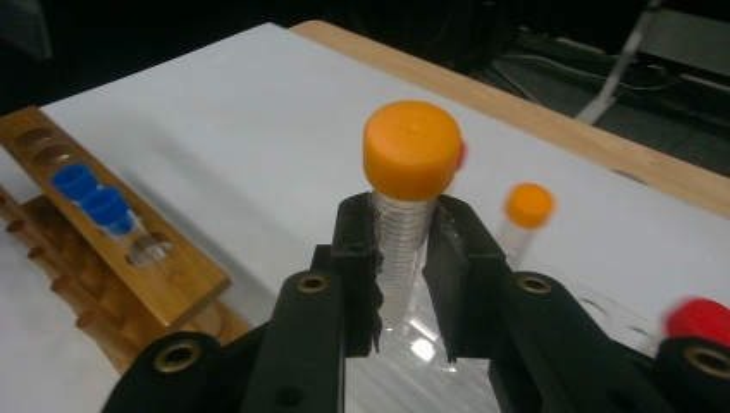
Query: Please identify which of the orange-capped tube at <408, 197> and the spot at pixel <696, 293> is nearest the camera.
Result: the orange-capped tube at <408, 197>
